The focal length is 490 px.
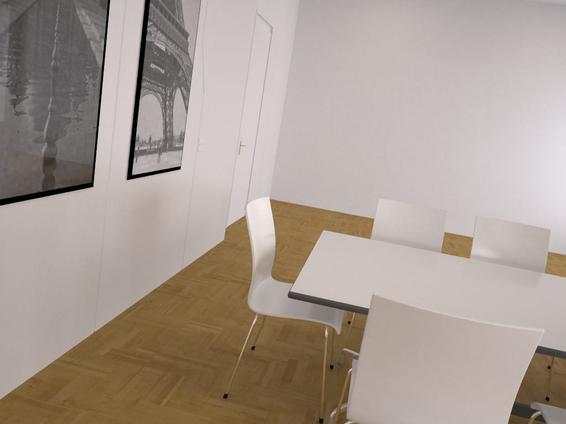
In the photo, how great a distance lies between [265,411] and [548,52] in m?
6.82

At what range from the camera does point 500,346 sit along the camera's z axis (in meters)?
1.38

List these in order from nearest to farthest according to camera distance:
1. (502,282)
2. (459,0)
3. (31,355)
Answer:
(31,355)
(502,282)
(459,0)

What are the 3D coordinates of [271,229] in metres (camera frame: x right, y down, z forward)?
(-0.07, 0.16, 2.70)

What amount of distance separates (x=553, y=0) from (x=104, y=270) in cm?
696

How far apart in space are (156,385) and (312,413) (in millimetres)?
773

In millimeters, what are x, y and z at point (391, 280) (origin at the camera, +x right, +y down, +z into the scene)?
(502, 363, 2267)

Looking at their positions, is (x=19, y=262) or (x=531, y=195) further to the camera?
(x=531, y=195)

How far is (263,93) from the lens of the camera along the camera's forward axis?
6269 mm

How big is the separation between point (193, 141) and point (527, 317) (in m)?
2.63

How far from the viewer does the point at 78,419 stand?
6.79ft

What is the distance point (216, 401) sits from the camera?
2354 millimetres

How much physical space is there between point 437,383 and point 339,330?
831 millimetres

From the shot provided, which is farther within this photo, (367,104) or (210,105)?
(367,104)

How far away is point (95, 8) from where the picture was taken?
2.24m

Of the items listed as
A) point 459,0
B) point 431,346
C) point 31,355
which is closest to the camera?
point 431,346

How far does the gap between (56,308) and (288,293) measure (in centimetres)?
125

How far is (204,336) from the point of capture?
298cm

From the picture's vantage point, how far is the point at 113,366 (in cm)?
251

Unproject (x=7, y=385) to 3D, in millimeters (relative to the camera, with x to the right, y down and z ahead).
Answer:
(-1209, 805, 2149)

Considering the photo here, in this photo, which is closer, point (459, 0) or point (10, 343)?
point (10, 343)

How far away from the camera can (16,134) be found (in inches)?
74.8

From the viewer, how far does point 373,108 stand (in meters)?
7.56
